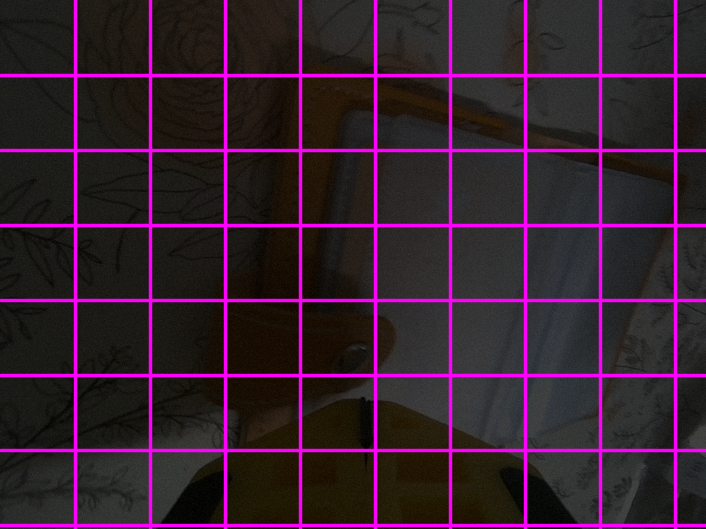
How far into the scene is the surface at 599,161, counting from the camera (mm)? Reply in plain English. It's roughly 131 mm from the lens.
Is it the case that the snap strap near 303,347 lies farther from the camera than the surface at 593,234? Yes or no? No.
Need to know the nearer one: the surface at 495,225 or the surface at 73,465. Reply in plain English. Pretty sure it's the surface at 73,465.
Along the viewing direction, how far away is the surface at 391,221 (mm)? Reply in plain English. The depth is 94 mm.
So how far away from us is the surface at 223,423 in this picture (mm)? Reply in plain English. Its depth is about 98 mm.
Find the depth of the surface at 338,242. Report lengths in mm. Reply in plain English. Maybe 89 mm.
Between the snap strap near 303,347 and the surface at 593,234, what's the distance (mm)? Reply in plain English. Around 103 mm, point to point.
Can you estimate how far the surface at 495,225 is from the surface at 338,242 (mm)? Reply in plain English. Best guess: 46 mm.
